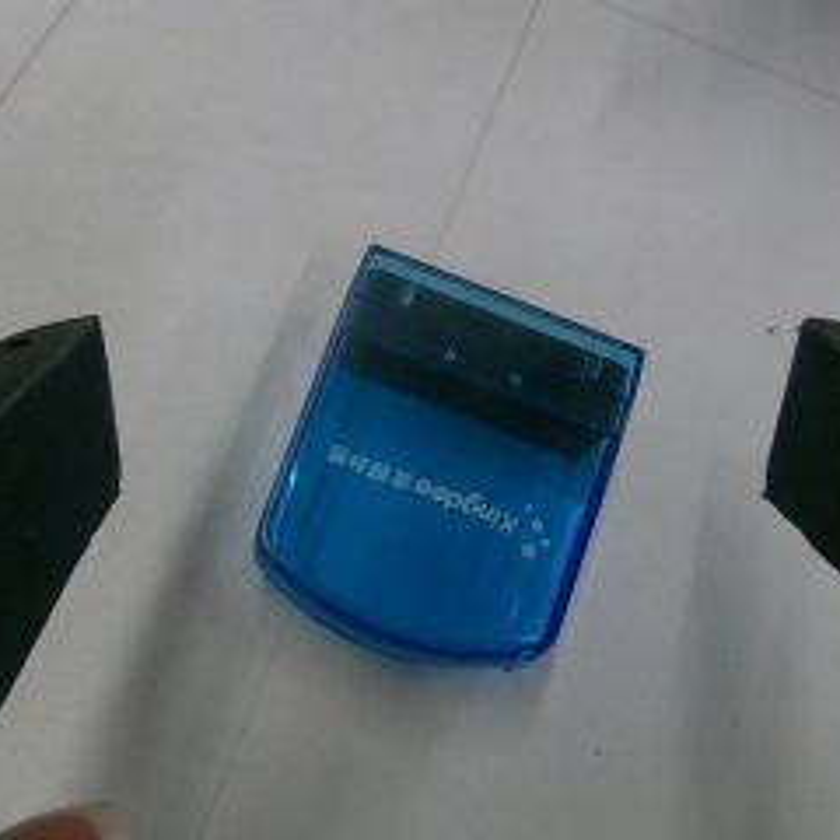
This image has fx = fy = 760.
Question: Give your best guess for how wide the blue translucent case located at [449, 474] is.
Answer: 49 millimeters

